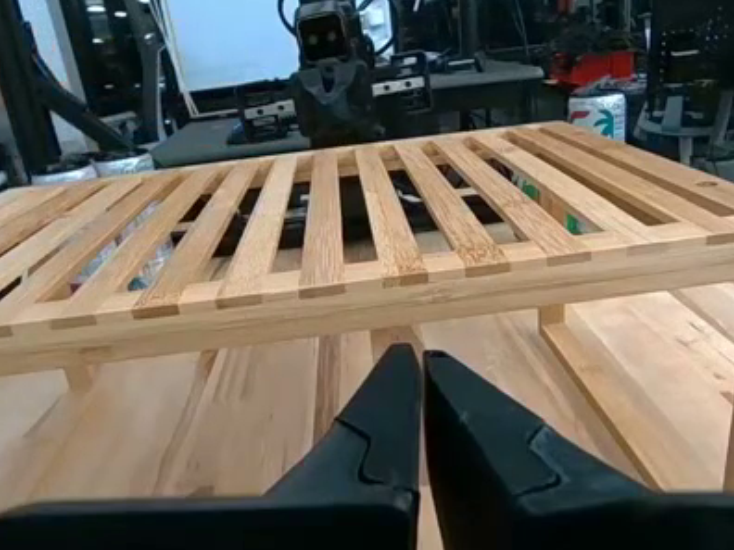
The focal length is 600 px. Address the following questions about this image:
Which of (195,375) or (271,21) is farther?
(271,21)

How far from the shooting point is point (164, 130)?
2885 millimetres

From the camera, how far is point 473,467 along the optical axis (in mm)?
71

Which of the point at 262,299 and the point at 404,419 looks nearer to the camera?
the point at 404,419

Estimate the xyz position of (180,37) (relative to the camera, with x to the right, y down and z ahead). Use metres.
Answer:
(-0.959, -1.221, 3.068)

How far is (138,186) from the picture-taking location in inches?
14.14

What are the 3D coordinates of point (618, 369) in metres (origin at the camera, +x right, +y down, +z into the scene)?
(0.179, 0.067, 0.424)

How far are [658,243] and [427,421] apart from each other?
0.467ft

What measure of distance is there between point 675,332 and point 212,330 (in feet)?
1.28

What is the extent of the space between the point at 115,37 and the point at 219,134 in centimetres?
253.5

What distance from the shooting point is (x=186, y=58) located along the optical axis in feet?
10.21

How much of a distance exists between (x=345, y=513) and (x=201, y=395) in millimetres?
447

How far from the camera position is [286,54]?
10.307ft

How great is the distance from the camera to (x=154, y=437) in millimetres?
412

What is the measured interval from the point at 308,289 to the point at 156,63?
10.084ft

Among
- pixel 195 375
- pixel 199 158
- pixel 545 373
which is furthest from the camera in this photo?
pixel 199 158

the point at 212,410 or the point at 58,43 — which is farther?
the point at 58,43

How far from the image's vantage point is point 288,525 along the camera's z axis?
3.5 cm

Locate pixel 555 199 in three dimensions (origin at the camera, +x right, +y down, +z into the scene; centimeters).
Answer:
(7.7, -3.1, 24.3)

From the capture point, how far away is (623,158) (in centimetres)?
29.3

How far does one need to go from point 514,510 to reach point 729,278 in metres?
0.18

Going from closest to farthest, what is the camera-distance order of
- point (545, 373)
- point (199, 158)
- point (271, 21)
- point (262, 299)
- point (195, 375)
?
point (262, 299)
point (545, 373)
point (195, 375)
point (199, 158)
point (271, 21)

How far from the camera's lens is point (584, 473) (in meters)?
0.06
